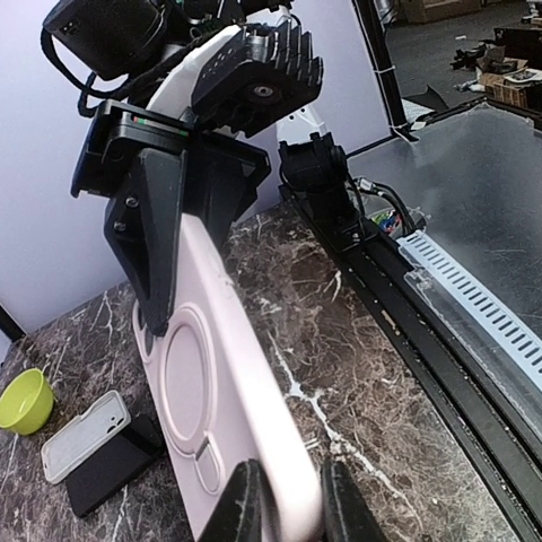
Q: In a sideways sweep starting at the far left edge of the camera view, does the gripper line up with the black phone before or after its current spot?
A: before
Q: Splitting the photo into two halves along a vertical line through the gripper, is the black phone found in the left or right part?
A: left
